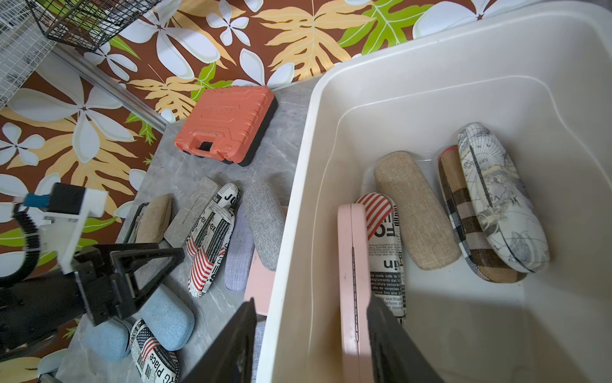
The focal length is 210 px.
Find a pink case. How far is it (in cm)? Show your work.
Position in the image: (353, 262)
Edge pixels: (340, 294), (370, 293)
Span in pixels = √((370 - 340)² + (294 - 293)²) = 30 px
Actual span ≈ 2.9 cm
Distance from the camera = focal length × actual span / span in pixels = 210 × 2.9 / 30 = 20.3 cm
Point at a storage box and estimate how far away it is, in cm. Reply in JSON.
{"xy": [517, 72], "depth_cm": 20.3}
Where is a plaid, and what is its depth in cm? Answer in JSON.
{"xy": [483, 259], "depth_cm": 21.9}
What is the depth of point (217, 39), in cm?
52.5
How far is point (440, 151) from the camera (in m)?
0.312
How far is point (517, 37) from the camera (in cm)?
18.5
